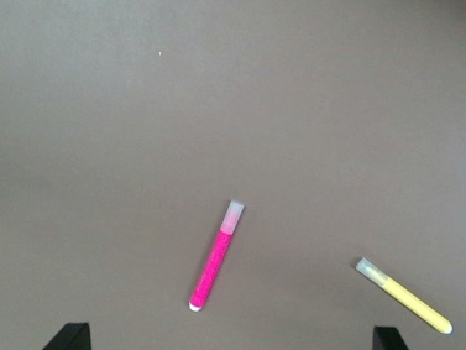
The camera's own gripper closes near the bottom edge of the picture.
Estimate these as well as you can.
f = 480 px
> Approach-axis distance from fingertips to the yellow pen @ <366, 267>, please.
37.3 centimetres.
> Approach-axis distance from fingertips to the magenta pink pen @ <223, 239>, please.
37.3 centimetres.
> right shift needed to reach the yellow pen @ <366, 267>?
Yes.
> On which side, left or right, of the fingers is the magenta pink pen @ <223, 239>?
Left.
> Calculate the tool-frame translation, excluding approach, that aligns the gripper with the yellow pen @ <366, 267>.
Right: 12.6 centimetres / down: 10.3 centimetres.
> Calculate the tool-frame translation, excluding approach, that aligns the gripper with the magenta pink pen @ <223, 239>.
Left: 3.7 centimetres / down: 6.9 centimetres.
